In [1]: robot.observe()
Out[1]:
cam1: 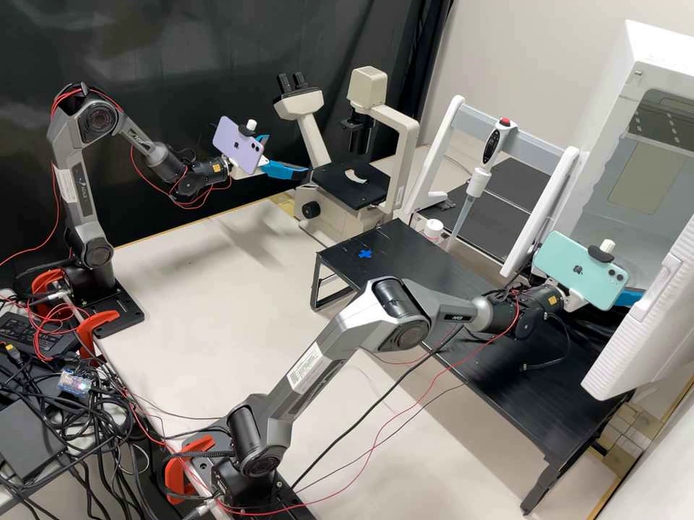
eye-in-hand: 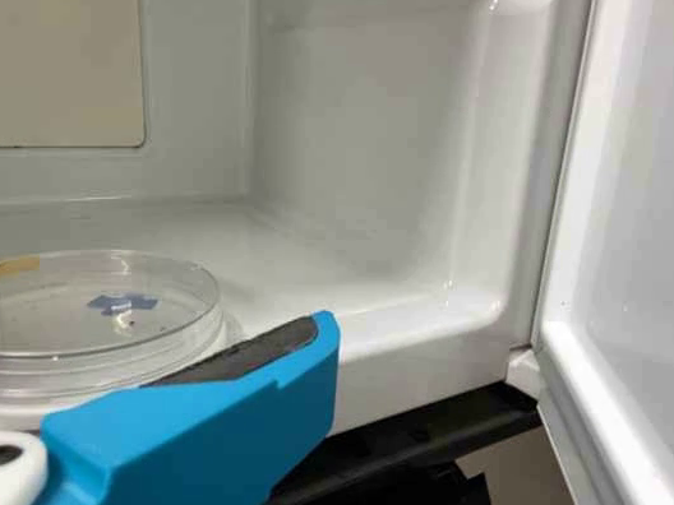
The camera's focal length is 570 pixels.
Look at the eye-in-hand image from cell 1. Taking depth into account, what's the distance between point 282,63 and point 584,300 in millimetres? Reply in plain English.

The distance is about 255 mm.

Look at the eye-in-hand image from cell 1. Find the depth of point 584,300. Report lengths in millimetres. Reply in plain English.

I'd say 207 mm.

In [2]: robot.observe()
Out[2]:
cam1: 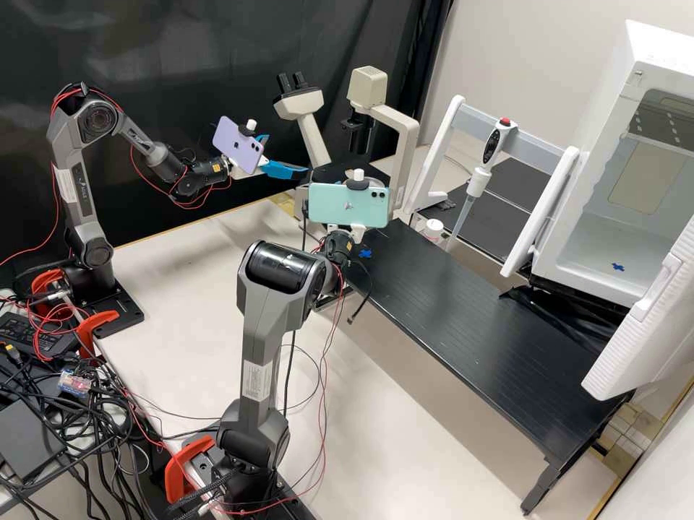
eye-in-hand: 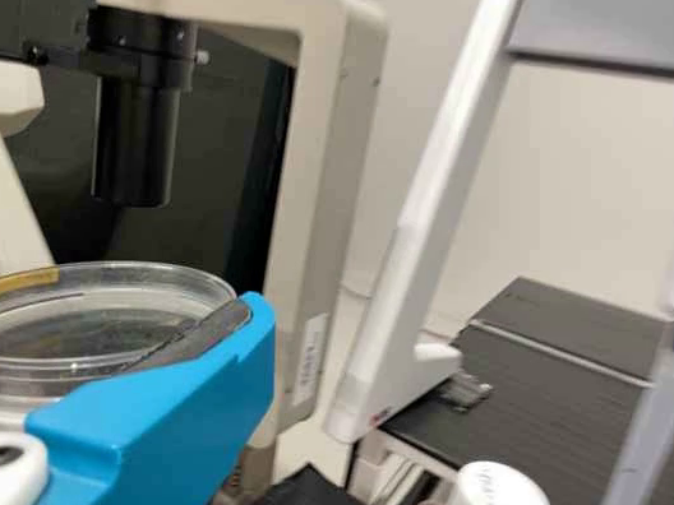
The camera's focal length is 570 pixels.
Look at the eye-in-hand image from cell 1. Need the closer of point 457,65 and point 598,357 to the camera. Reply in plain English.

The closer one is point 598,357.

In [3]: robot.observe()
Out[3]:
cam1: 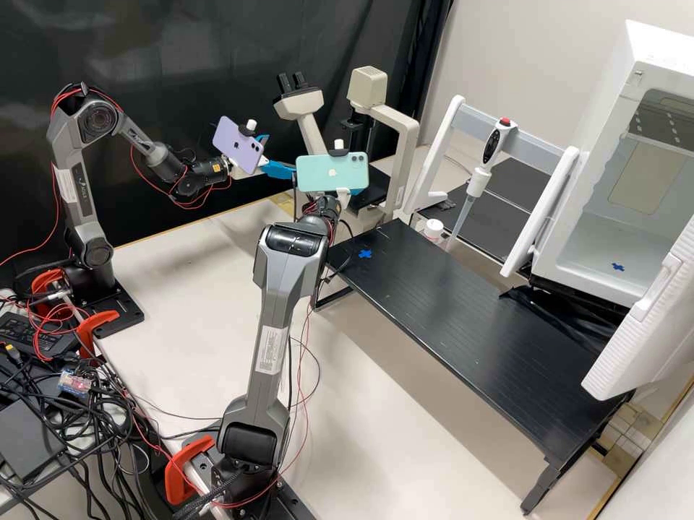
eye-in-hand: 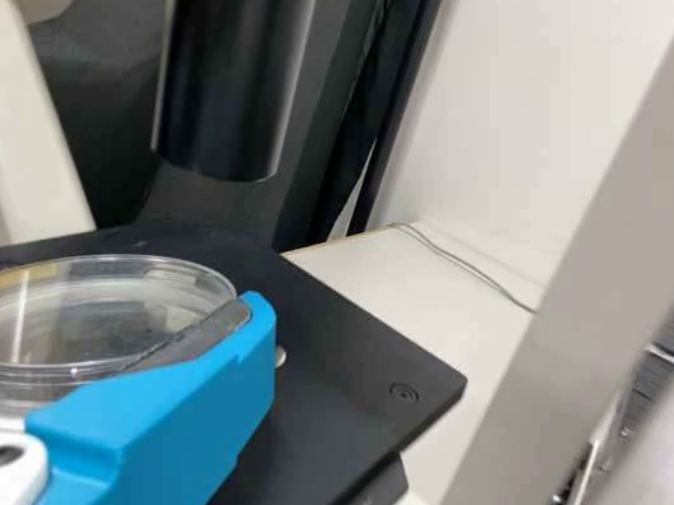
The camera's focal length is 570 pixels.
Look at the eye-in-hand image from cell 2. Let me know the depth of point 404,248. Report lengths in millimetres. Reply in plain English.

Approximately 293 mm.

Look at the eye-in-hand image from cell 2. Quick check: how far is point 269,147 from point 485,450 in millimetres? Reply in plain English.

I get 883 mm.

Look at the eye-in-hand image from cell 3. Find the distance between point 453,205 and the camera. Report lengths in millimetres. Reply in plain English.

Looks like 913 mm.

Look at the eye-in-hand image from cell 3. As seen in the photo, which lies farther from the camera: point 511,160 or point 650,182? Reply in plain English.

point 511,160

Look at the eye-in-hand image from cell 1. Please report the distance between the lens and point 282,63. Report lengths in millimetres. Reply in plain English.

Close to 379 mm.

